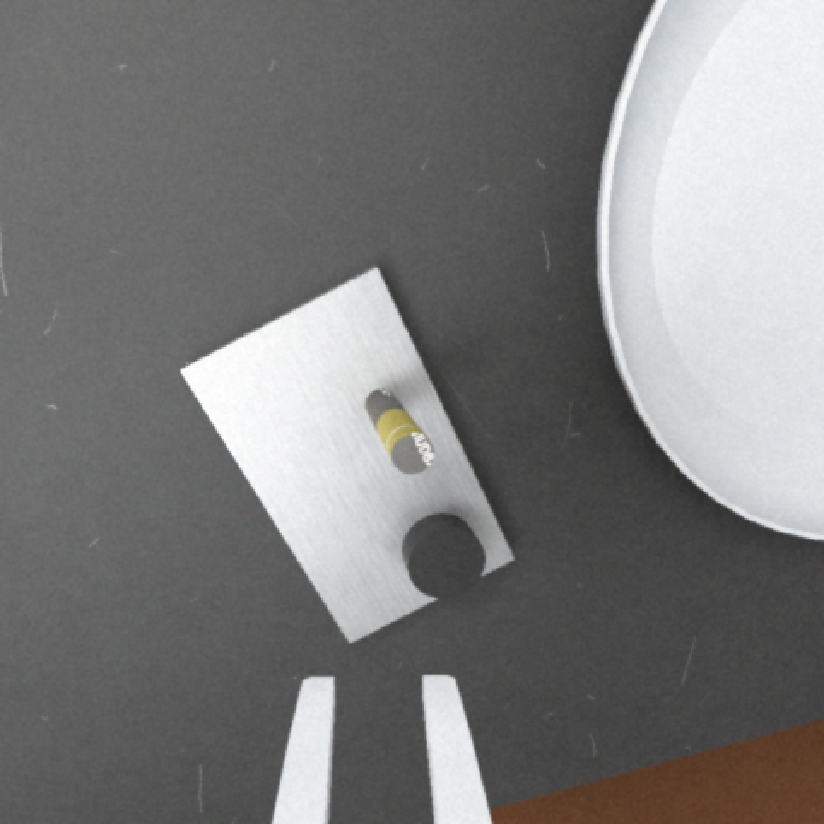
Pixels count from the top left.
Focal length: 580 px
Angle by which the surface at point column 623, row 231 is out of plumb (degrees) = 60 degrees
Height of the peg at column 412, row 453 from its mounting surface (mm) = 59 mm
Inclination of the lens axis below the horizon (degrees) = 72 degrees
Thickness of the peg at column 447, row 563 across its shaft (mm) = 31 mm
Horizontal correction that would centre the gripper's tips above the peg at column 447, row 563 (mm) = 50 mm
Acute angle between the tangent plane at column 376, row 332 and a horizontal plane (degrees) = 0 degrees
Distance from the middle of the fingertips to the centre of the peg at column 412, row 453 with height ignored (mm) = 35 mm
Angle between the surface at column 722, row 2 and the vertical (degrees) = 65 degrees
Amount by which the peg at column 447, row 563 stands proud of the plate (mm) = 13 mm
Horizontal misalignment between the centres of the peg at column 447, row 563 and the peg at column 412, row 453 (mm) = 65 mm
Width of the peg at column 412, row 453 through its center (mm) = 12 mm
